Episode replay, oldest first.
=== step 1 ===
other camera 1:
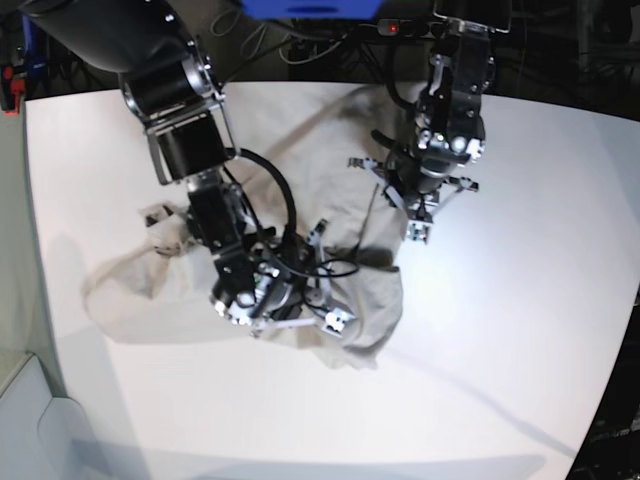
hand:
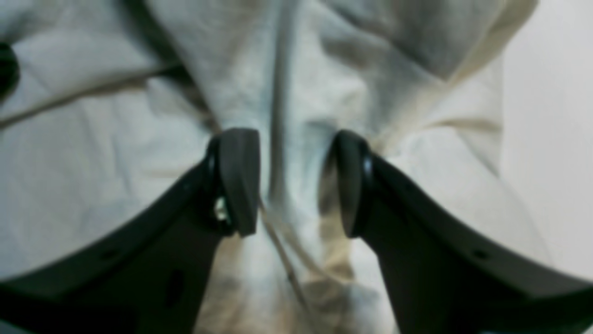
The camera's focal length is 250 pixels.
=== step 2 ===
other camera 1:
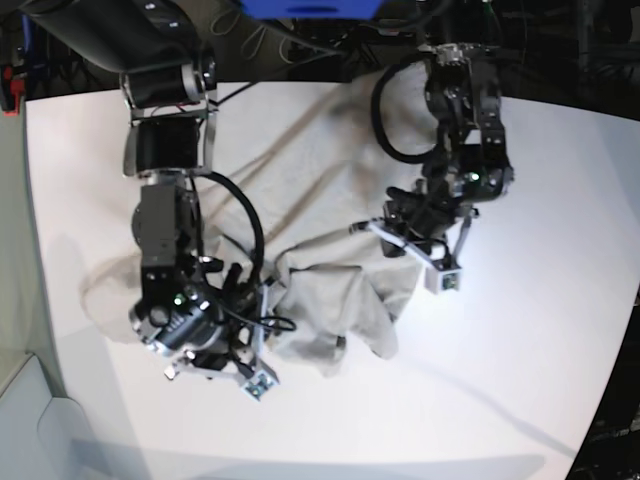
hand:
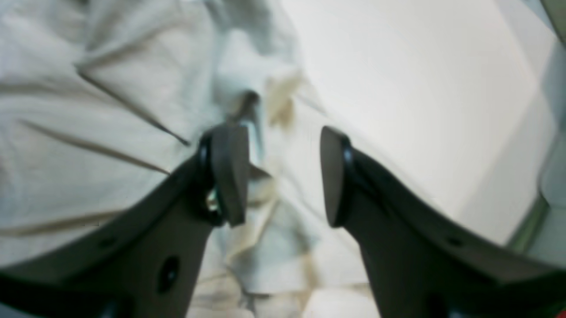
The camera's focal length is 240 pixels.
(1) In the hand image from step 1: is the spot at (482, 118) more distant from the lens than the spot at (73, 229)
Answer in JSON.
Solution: {"estimate": true}
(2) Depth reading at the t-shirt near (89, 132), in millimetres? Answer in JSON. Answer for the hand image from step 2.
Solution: {"estimate_mm": 199}
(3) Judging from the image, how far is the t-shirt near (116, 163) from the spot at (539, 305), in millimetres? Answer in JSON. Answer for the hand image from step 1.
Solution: {"estimate_mm": 162}
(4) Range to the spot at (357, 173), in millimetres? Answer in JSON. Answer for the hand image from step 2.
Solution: {"estimate_mm": 85}
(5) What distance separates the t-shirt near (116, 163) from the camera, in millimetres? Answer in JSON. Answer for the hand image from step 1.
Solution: {"estimate_mm": 131}
